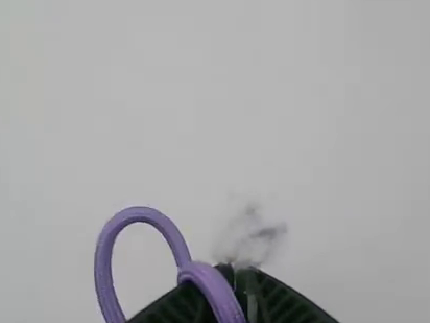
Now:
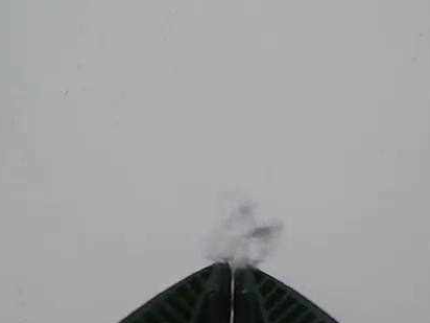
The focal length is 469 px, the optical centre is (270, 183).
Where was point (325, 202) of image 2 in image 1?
[282, 210]
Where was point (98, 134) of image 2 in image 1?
[79, 200]
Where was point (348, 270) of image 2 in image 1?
[318, 261]
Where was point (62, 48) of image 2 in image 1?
[30, 140]
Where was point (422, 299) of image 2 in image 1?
[389, 272]
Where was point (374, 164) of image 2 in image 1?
[313, 169]
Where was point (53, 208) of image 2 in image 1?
[62, 268]
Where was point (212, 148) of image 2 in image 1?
[174, 189]
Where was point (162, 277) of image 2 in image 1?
hidden
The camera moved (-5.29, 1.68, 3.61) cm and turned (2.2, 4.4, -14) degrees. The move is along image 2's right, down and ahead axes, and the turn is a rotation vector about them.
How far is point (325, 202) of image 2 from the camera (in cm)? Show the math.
Same point in image 1: (282, 210)
Lens distortion: small
Corrected for the turn = (282, 210) rotated by (-2.2, -4.4, 14) degrees = (237, 226)
Shift in x = 237 − 325 = -88 px
Pixels from centre = 237 − 270 = -33 px
Depth = (focal length × move right − pixels from centre × move ahead) ÷ shift = (469 × (-5.29) − (-33) × 3.61) ÷ (-88) = (-2481.01 − (-119.13)) ÷ (-88) = -2361.88 ÷ (-88) = 26.8 cm
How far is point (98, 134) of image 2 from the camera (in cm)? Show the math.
Same point in image 1: (79, 200)
Lens distortion: small
Corrected for the turn = (79, 200) rotated by (-2.2, -4.4, 14) degrees = (35, 166)
Shift in x = 35 − 98 = -63 px
Pixels from centre = 35 − 270 = -235 px
Depth = (focal length × move right − pixels from centre × move ahead) ÷ shift = (469 × (-5.29) − (-235) × 3.61) ÷ (-63) = (-2481.01 − (-848.35)) ÷ (-63) = -1632.66 ÷ (-63) = 25.9 cm
